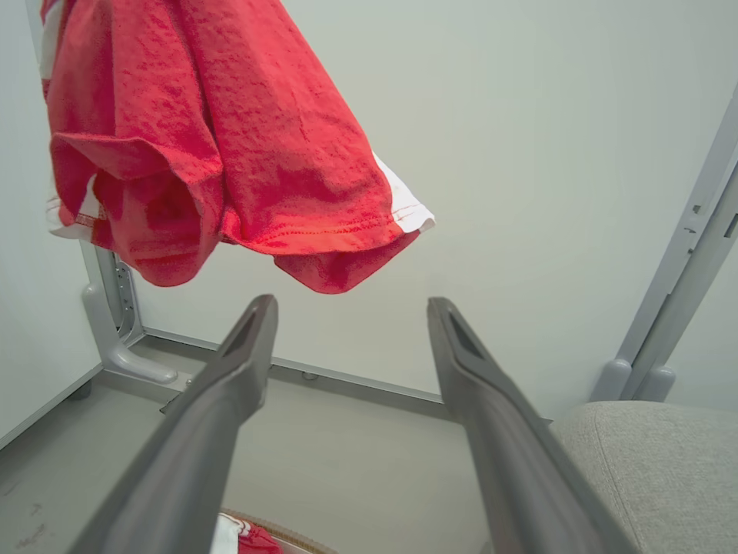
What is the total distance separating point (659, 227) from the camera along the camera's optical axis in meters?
0.58

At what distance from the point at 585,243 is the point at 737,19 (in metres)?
0.32

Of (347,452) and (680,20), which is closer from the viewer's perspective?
(680,20)

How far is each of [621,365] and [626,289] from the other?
0.14 meters

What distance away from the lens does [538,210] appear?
0.60m

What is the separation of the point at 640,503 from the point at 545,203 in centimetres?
41.1

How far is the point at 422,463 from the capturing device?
2.340 ft

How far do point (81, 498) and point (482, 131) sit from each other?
2.801ft

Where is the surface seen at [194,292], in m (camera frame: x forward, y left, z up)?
(0.776, 0.372, -0.034)

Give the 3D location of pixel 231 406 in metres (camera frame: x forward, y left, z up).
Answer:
(0.077, 0.029, -0.028)

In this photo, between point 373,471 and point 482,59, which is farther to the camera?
point 373,471

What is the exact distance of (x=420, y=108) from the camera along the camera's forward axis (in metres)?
0.56

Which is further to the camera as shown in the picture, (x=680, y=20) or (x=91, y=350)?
(x=91, y=350)

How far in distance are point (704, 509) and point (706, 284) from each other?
1.416 ft

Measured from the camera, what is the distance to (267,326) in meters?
0.10

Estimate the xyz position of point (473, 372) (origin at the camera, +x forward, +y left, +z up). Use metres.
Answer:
(0.082, -0.022, -0.020)

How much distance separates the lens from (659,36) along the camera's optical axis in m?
0.48

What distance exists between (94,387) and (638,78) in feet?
3.65

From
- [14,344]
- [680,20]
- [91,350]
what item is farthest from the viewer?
[91,350]

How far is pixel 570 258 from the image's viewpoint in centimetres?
61.8

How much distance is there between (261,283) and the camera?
740mm

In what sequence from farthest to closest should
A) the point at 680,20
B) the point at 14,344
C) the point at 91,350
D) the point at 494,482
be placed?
the point at 91,350, the point at 14,344, the point at 680,20, the point at 494,482

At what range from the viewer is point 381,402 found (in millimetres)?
840
